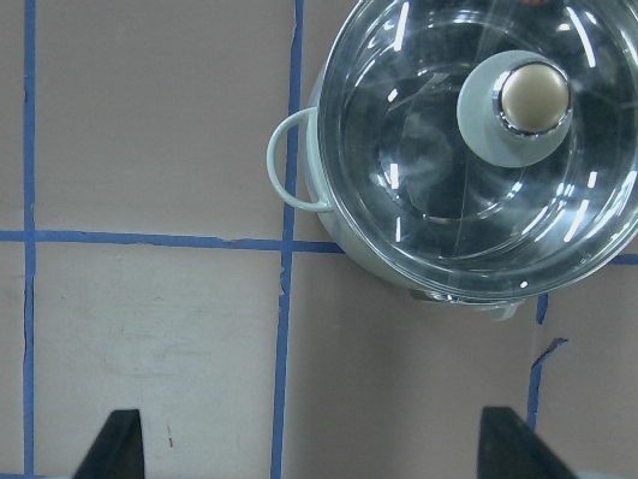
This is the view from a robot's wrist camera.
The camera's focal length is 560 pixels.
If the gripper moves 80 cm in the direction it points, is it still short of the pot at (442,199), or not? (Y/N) N
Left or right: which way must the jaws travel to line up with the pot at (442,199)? Should be right.
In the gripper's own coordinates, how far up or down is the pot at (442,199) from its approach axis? Go 4.6 cm up.
